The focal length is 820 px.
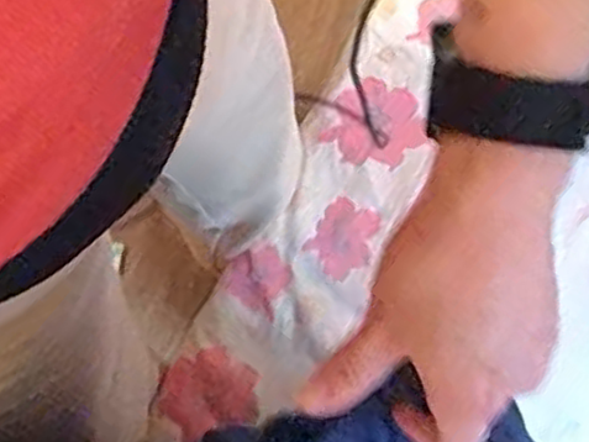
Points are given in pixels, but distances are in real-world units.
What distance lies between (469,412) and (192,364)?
0.521m

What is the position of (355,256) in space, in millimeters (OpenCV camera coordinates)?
(59, 34, 788)

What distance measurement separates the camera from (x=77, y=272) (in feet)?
1.715

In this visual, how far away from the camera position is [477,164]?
0.277 metres

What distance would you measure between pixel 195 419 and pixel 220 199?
9.10 inches

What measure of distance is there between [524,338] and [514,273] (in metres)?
0.032

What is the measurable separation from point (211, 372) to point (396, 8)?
408mm

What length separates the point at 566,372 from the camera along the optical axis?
72.9cm

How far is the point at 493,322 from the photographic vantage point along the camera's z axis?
298 mm

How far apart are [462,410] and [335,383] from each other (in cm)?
5.2

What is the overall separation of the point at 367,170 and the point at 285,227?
0.097 metres

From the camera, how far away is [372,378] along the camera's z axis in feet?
1.074

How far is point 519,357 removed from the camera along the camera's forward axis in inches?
12.17

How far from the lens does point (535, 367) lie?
31.7 centimetres

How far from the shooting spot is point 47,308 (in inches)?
20.97

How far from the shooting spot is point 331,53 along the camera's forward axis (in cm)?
121.8

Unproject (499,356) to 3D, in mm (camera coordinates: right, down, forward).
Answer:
(78, 51, 305)

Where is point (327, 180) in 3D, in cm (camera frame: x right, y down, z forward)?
(3.4, -3.9, 80.7)
